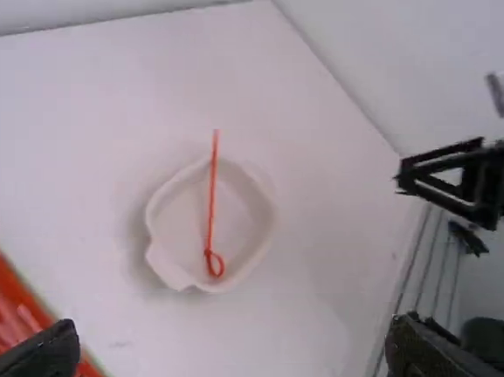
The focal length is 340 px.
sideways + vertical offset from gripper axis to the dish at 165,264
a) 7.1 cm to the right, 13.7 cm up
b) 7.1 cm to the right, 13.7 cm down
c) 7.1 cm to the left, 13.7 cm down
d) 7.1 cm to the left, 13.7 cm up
c

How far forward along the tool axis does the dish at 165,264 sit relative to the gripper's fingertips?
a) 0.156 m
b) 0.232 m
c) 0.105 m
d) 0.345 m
b

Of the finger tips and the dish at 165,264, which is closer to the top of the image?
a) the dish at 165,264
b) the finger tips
a

